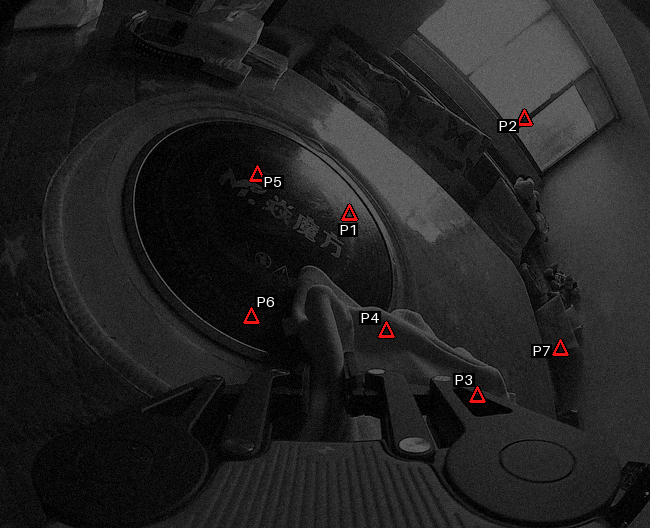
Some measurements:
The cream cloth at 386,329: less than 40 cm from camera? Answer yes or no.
yes
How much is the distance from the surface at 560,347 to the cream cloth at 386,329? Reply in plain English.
Roughly 205.0 cm in a straight line.
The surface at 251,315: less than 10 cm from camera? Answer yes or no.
no
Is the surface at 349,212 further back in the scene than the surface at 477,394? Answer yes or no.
yes
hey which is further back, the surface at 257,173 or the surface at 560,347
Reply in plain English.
The surface at 560,347 is the more distant one.
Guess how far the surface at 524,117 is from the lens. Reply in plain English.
That's 208.8 cm.
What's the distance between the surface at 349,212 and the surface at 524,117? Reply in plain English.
approx 303.5 cm
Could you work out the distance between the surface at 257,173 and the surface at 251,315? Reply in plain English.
The distance is about 12.5 cm.
